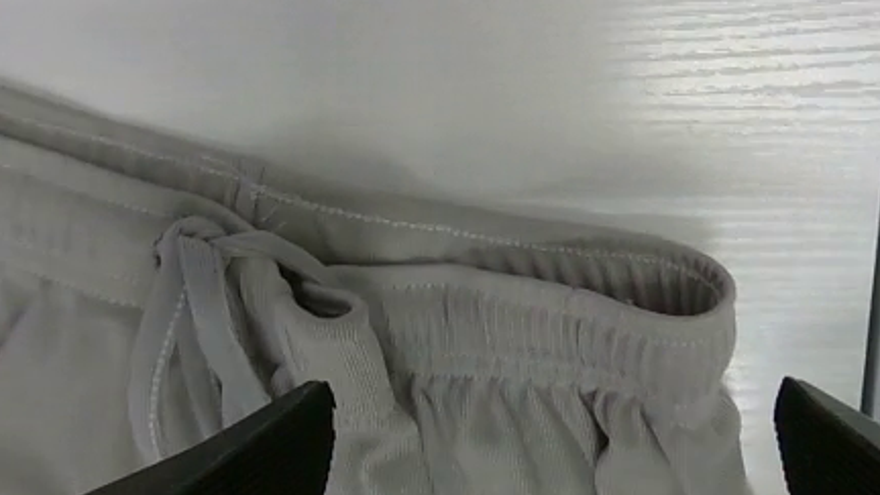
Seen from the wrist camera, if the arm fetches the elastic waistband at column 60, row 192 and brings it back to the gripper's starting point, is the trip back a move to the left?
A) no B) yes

A

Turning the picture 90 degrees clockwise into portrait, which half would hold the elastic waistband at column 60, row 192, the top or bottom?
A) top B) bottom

A

